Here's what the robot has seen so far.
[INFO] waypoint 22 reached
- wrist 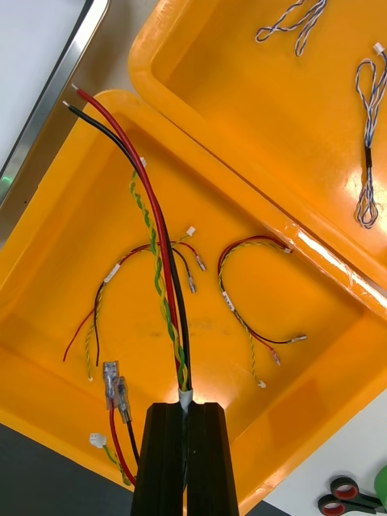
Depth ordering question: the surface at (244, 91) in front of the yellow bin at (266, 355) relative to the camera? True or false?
True.
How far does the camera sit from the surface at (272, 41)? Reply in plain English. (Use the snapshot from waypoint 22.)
Estimated at 10.2 inches.
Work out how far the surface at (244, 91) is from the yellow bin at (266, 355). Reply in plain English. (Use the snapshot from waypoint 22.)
10.4 inches or so.
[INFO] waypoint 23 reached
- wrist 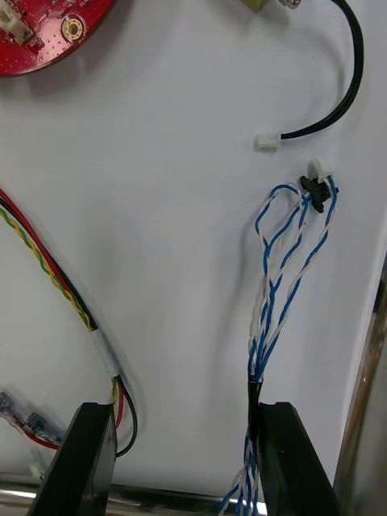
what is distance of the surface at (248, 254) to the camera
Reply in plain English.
I'd estimate 5.1 inches.
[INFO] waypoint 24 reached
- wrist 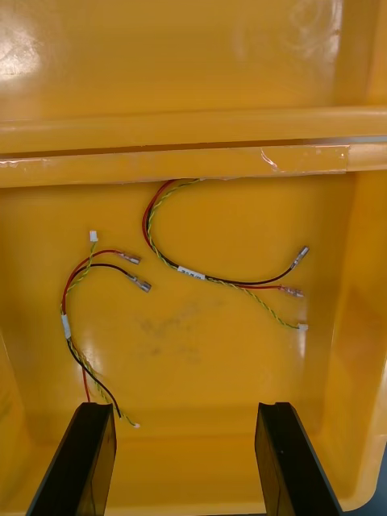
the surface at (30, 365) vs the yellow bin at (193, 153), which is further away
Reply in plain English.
I think the surface at (30, 365).
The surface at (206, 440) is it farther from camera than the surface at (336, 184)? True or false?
True.
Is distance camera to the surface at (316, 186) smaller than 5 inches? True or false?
False.
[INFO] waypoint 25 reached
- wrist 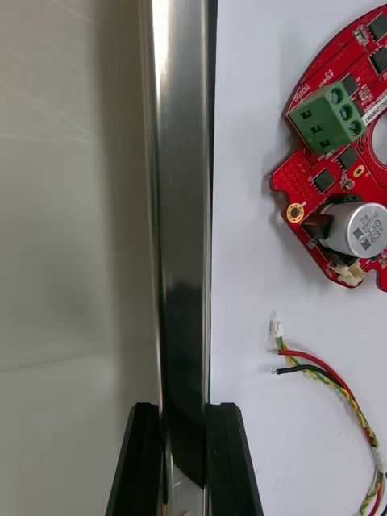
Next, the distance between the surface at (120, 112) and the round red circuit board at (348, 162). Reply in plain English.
Best guess: 3.3 inches.
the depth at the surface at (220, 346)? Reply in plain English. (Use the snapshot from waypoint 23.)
I'd say 5.6 inches.
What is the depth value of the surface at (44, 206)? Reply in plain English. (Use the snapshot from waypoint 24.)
9.5 inches.
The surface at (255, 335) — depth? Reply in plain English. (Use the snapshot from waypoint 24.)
It's about 11.2 inches away.
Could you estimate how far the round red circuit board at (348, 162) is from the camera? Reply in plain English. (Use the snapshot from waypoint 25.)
Maybe 4.6 inches.
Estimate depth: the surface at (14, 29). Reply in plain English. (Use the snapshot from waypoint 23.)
Its depth is about 3.8 inches.
